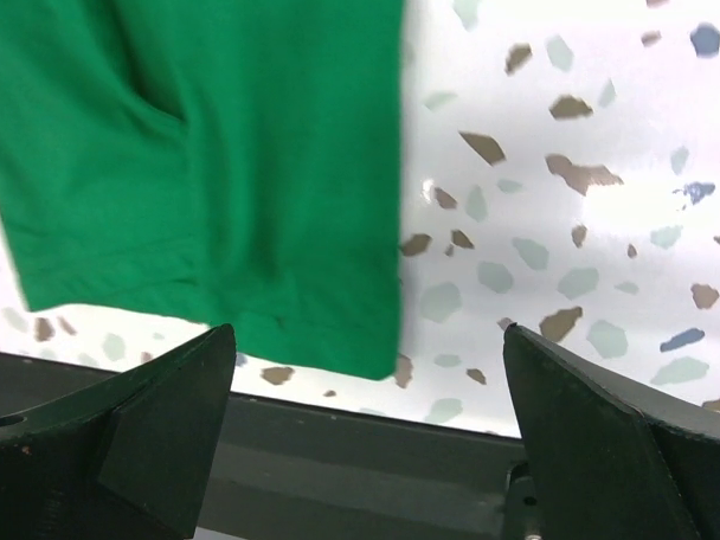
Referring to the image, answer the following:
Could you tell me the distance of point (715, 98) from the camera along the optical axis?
0.15m

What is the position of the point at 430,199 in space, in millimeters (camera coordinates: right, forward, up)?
(28, 185, 28)

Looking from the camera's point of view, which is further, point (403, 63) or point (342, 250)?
point (342, 250)

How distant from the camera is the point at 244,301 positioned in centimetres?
21.7

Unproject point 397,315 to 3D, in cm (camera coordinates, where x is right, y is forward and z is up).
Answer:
(1.6, 20.5, -2.0)

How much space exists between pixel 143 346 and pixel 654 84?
0.27 m

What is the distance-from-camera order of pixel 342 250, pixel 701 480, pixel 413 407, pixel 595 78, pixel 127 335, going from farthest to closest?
pixel 127 335 → pixel 413 407 → pixel 342 250 → pixel 595 78 → pixel 701 480

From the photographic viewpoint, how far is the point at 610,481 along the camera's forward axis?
0.267 ft

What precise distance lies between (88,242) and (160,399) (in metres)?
0.17

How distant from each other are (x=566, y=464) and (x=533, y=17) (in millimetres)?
137

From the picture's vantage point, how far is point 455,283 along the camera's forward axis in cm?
19.6

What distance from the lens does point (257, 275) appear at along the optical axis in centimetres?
21.1

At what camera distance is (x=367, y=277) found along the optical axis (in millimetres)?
201

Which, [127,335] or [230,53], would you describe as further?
[127,335]

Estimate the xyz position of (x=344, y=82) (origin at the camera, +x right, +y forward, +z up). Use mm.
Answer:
(-6, 176, 70)

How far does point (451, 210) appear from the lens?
18.4cm

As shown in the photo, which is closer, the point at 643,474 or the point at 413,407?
the point at 643,474

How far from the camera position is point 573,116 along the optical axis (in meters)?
0.16

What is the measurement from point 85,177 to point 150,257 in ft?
0.16

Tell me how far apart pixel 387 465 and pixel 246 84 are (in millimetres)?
194

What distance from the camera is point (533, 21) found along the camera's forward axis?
0.501 ft

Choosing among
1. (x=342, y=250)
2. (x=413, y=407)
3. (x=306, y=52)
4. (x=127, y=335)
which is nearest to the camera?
(x=306, y=52)

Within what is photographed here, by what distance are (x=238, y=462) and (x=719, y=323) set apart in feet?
0.82
